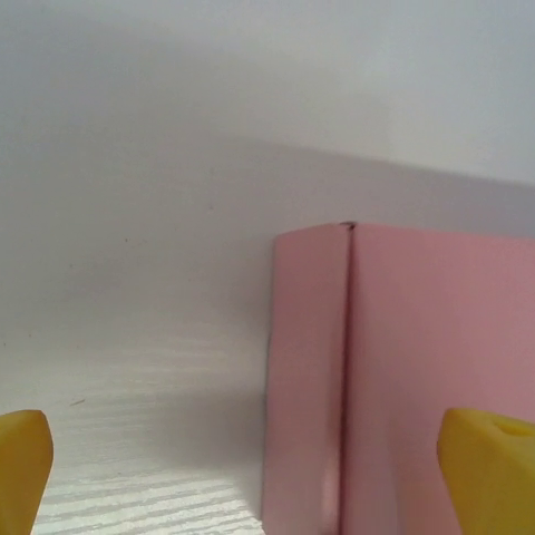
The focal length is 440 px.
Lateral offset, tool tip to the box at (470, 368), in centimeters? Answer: To be in line with the box at (470, 368), the fingertips should slide 5.6 cm to the right.
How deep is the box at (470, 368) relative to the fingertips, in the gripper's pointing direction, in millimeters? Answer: Projected onto the approach axis, the distance from the fingertips to the box at (470, 368) comes to 21 mm.
